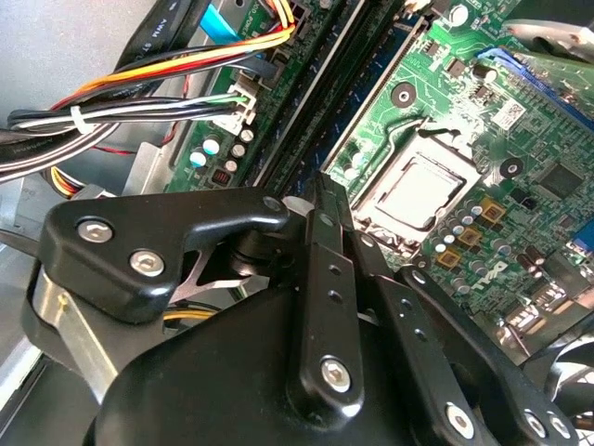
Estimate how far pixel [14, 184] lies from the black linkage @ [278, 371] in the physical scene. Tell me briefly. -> My estimate is 5.5 inches.
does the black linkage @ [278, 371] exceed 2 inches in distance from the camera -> Yes.
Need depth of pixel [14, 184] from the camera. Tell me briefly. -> Around 5.7 inches.
